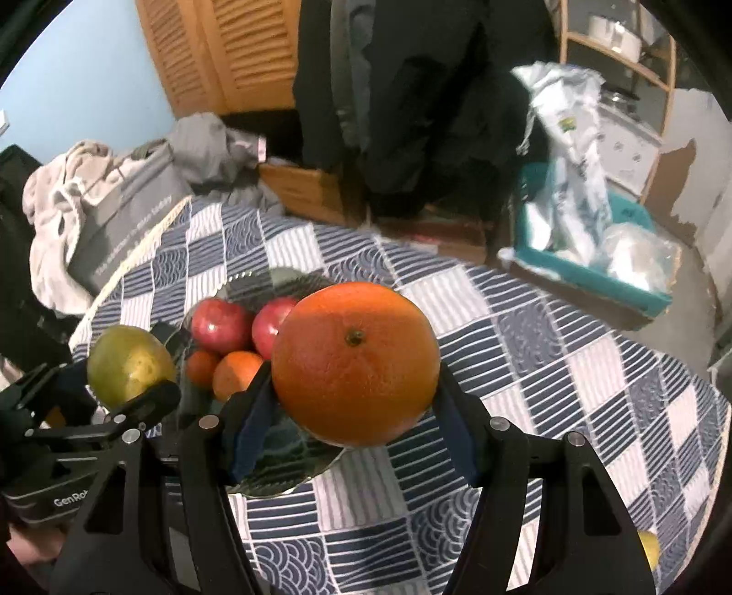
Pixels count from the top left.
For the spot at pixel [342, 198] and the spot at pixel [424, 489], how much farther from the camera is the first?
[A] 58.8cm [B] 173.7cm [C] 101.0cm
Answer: [A]
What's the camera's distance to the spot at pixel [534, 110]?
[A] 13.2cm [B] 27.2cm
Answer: [B]
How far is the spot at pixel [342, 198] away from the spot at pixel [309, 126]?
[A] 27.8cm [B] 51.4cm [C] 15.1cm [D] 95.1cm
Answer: [A]
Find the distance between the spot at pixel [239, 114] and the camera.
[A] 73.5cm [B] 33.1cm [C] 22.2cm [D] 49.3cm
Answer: [A]
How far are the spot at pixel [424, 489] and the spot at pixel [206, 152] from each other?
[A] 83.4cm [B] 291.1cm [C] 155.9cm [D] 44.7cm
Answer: [A]
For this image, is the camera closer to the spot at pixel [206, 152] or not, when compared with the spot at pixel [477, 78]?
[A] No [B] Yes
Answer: [A]
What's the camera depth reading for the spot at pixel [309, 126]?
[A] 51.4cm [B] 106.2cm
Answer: [A]
